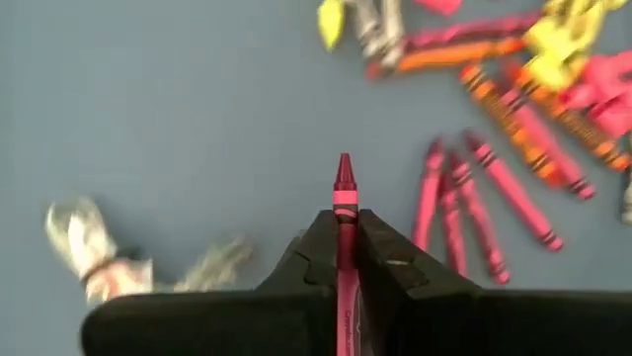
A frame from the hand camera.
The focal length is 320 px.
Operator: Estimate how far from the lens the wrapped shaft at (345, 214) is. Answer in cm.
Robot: approximately 10.2 cm
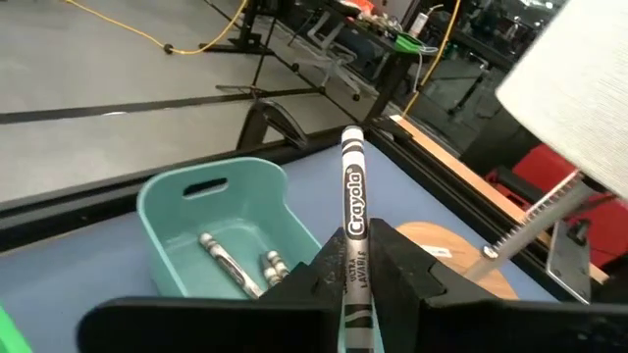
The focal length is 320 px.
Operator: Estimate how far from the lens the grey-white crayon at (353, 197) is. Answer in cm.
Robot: approximately 10.8 cm
